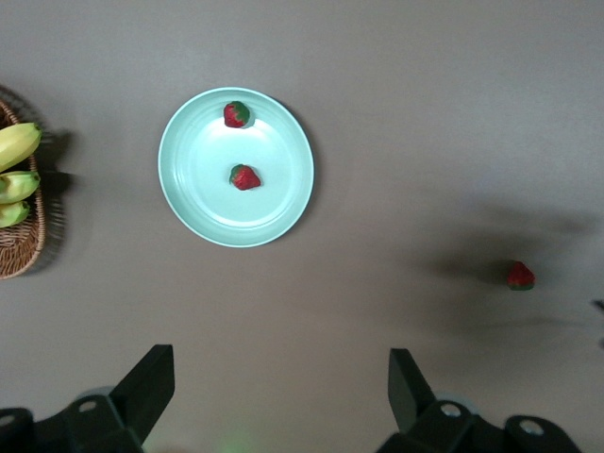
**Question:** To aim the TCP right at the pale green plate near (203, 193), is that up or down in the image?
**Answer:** Up

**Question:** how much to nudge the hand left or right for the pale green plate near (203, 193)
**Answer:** 12.6 cm to the left

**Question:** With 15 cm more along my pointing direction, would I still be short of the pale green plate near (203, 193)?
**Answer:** Yes

